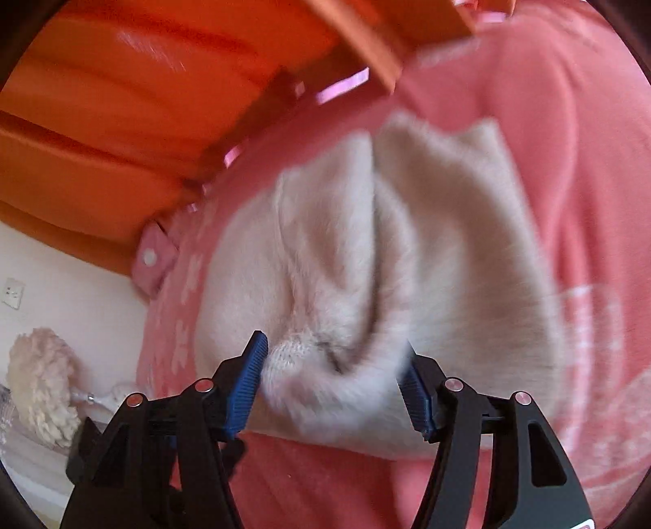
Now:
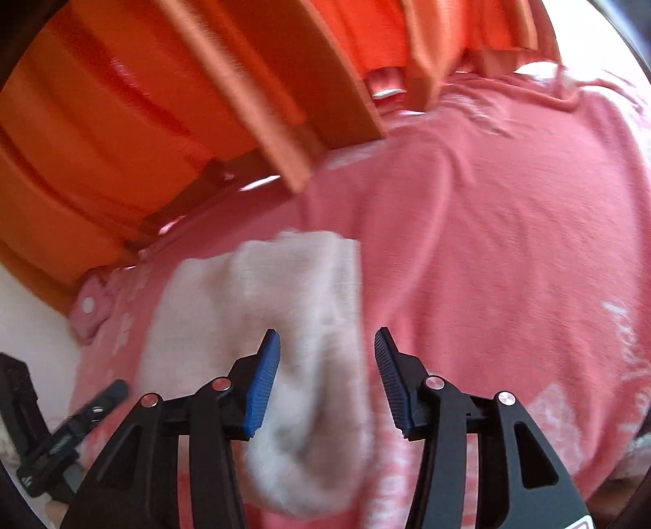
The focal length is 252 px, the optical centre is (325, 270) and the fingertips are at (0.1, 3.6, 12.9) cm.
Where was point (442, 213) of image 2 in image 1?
[573, 112]
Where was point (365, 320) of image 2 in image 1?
[536, 216]
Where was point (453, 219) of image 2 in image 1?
[585, 120]
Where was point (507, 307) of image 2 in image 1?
out of view
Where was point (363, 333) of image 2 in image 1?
[538, 233]
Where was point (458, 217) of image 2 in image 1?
[588, 119]
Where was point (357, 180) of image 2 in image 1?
[462, 74]
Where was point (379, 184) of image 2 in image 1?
[492, 76]
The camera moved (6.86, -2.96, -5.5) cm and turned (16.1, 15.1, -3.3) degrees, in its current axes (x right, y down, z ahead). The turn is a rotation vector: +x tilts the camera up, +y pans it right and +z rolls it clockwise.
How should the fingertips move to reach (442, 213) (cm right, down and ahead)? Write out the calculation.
Match in image 1: (573, 112)
Lens distortion: too large to triangulate
Estimated depth ≈ 24.8 cm
Right of the camera ≈ 12.7 cm
Down from the camera ≈ -6.2 cm
Offset = (right, down, depth) − fingertips = (12.7, -6.2, 24.8) − (0.1, 3.6, 12.9) = (12.6, -9.8, 11.9) cm
Between the fingers? no
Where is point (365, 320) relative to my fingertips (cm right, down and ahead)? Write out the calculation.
Match in image 1: (536, 216)
Lens distortion: too large to triangulate
Estimated depth ≈ 21.8 cm
Right of the camera = (x − centre x) × depth / focal length = (365 − 325) × 21.8 / 252 = 3.5 cm
Down from the camera = (y − centre y) × depth / focal length = (320 − 270) × 21.8 / 252 = 4.3 cm
Offset = (right, down, depth) − fingertips = (3.5, 4.3, 21.8) − (0.1, 3.6, 12.9) = (3.4, 0.7, 8.9) cm
Between the fingers? no
